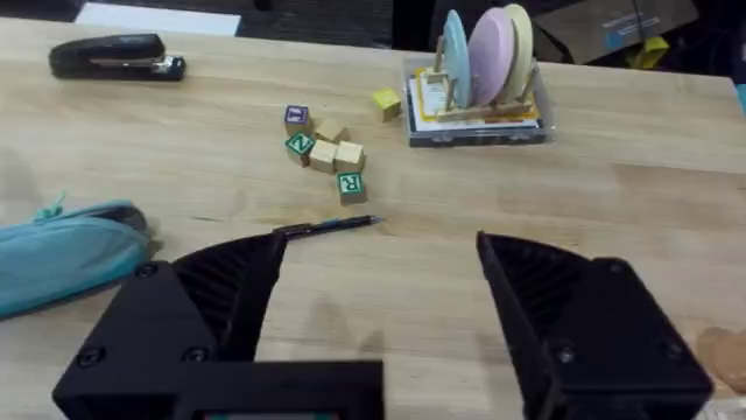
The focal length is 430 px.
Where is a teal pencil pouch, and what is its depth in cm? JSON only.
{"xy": [71, 251], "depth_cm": 42.3}
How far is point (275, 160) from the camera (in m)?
0.571
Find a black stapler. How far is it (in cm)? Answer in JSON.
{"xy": [120, 57], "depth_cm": 59.8}
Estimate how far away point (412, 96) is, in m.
0.581
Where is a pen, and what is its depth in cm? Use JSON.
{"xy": [307, 229], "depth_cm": 51.8}
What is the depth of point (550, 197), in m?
0.553
